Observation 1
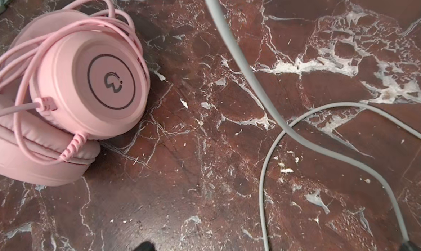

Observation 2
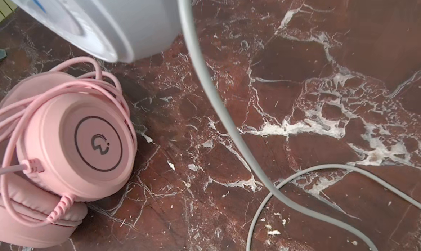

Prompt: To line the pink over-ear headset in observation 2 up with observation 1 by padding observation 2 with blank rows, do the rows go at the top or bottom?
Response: Bottom

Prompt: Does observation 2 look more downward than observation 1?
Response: No

